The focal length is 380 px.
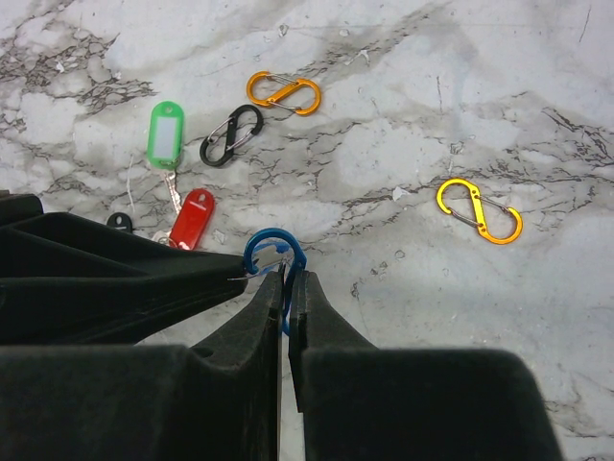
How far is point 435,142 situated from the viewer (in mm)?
227

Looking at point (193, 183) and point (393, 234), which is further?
point (193, 183)

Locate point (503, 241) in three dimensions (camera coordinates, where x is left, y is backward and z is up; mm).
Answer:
(-111, -215, -5)

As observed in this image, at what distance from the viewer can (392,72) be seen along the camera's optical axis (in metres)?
0.23

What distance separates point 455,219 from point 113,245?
0.18 metres

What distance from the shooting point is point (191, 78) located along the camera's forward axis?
10.50 inches

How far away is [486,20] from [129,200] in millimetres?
265

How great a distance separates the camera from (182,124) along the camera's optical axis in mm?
268

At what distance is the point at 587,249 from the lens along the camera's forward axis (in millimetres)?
207

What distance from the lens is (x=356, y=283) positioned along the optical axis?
0.24m

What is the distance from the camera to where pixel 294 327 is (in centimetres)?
8.9

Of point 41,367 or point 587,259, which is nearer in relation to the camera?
point 41,367

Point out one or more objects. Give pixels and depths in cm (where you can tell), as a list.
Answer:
- black clip [231,134]: 25.5 cm
- blue clip [273,252]
- orange clip [283,93]: 24.7 cm
- red tag [193,219]: 26.1 cm
- yellow clip [479,210]: 21.7 cm
- green tag [165,134]: 26.4 cm

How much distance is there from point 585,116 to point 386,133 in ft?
0.36

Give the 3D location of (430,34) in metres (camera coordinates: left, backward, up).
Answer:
(-0.074, -0.228, 0.120)

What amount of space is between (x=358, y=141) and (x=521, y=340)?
0.15 m

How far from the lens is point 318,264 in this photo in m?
0.24

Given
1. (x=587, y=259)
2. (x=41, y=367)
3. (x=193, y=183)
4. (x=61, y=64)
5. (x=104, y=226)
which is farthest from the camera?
(x=61, y=64)
